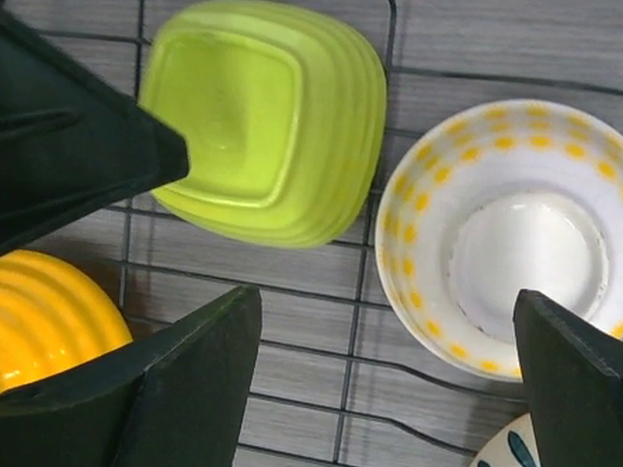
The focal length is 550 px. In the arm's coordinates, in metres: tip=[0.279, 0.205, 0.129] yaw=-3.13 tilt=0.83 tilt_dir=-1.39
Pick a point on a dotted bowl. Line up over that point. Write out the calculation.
Dotted bowl: pixel (519, 195)
Going straight down, the gripper lands at: (411, 280)
Error right in the picture ≈ 0.037 m
Error up in the picture ≈ 0.030 m
Picture right, in the arm's axes = (cos(yaw), sin(yaw)) = (cos(-3.13), sin(-3.13)) = (-1.000, -0.012)
Picture up, in the arm's axes = (-sin(yaw), cos(yaw)) = (0.012, -1.000)
Move = error right × picture right + error up × picture up = 0.037 × (-1.000, -0.012) + 0.030 × (0.012, -1.000) = (-0.037, -0.030) m
Goal = tip + move = (0.279, 0.205) + (-0.037, -0.030) = (0.242, 0.175) m
Length of the move = √((-0.037)² + (-0.030)²) = 0.048 m
Lined up before moving (within 0.02 m)? 0.048 ≥ 0.02, so no
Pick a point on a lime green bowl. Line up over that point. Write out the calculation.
Lime green bowl: pixel (272, 90)
Going straight down, the gripper lands at: (411, 280)
Error right in the picture ≈ -0.048 m
Error up in the picture ≈ 0.067 m
Picture right, in the arm's axes = (cos(yaw), sin(yaw)) = (cos(-3.13), sin(-3.13)) = (-1.000, -0.012)
Picture up, in the arm's axes = (-sin(yaw), cos(yaw)) = (0.012, -1.000)
Move = error right × picture right + error up × picture up = -0.048 × (-1.000, -0.012) + 0.067 × (0.012, -1.000) = (0.049, -0.066) m
Goal = tip + move = (0.279, 0.205) + (0.049, -0.066) = (0.328, 0.139) m
Length of the move = √(0.049² + (-0.066)²) = 0.082 m
Lined up before moving (within 0.02 m)? 0.082 ≥ 0.02, so no
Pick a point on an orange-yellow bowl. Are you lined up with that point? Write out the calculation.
Orange-yellow bowl: pixel (25, 316)
Going straight down, the gripper lands at: (411, 280)
Error right in the picture ≈ -0.171 m
Error up in the picture ≈ -0.023 m
Picture right, in the arm's axes = (cos(yaw), sin(yaw)) = (cos(-3.13), sin(-3.13)) = (-1.000, -0.012)
Picture up, in the arm's axes = (-sin(yaw), cos(yaw)) = (0.012, -1.000)
Move = error right × picture right + error up × picture up = -0.171 × (-1.000, -0.012) + (-0.023) × (0.012, -1.000) = (0.171, 0.025) m
Goal = tip + move = (0.279, 0.205) + (0.171, 0.025) = (0.450, 0.230) m
Length of the move = √(0.171² + 0.025²) = 0.173 m
Lined up (within 0.02 m)? 0.173 ≥ 0.02, so no
